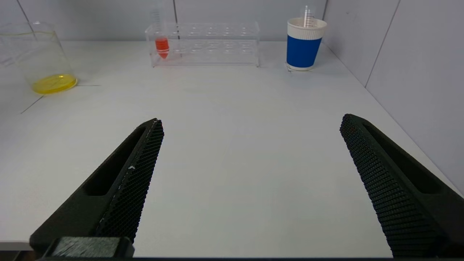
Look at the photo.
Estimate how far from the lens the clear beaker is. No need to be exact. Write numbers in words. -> fifteen inches
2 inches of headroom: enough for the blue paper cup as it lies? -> no
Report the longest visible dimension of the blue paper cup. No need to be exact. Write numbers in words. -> three inches
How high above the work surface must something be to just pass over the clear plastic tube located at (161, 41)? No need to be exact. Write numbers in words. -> four inches
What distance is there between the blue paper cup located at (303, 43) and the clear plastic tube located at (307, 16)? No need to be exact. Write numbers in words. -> three inches
